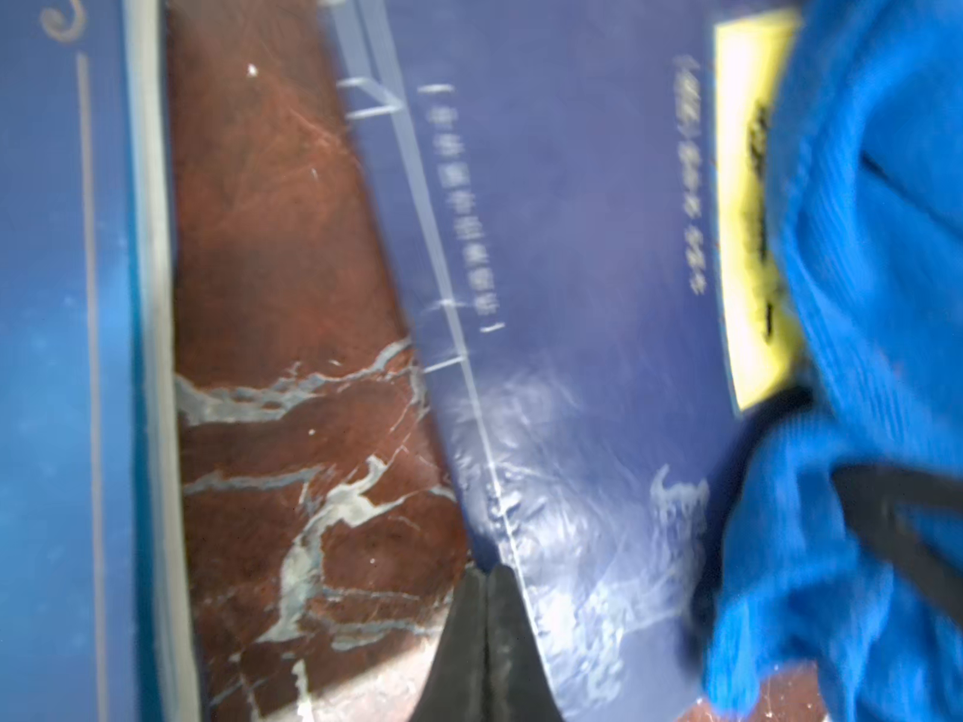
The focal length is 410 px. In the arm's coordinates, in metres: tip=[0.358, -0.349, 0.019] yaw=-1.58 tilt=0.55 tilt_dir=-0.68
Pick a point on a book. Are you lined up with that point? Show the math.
Book: pixel (50, 595)
Where the gripper would land: (479, 572)
Error right in the picture ≈ -0.074 m
Error up in the picture ≈ 0.018 m, after correcting for the viewing angle (in raw pixels, the point is below the landing spot)
Picture right, in the arm's axes = (cos(yaw), sin(yaw)) = (cos(-1.58), sin(-1.58)) = (-0.009, -1.000)
Picture up, in the arm's axes = (-sin(yaw), cos(yaw)) = (1.000, -0.009)
Move = error right × picture right + error up × picture up = -0.074 × (-0.009, -1.000) + 0.018 × (1.000, -0.009) = (0.019, 0.074) m
Target = tip + move = (0.358, -0.349) + (0.019, 0.074) = (0.377, -0.275) m
Length of the move = √(0.019² + 0.074²) = 0.076 m
Lined up (within 0.02 m)? 0.076 ≥ 0.02, so no
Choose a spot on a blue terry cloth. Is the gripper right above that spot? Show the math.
Blue terry cloth: pixel (917, 161)
Where the gripper would land: (479, 572)
Error right in the picture ≈ 0.102 m
Error up in the picture ≈ 0.095 m
Picture right, in the arm's axes = (cos(yaw), sin(yaw)) = (cos(-1.58), sin(-1.58)) = (-0.009, -1.000)
Picture up, in the arm's axes = (-sin(yaw), cos(yaw)) = (1.000, -0.009)
Move = error right × picture right + error up × picture up = 0.102 × (-0.009, -1.000) + 0.095 × (1.000, -0.009) = (0.094, -0.103) m
Target = tip + move = (0.358, -0.349) + (0.094, -0.103) = (0.452, -0.452) m
Length of the move = √(0.094² + (-0.103)²) = 0.139 m
Lined up (within 0.02 m)? 0.139 ≥ 0.02, so no
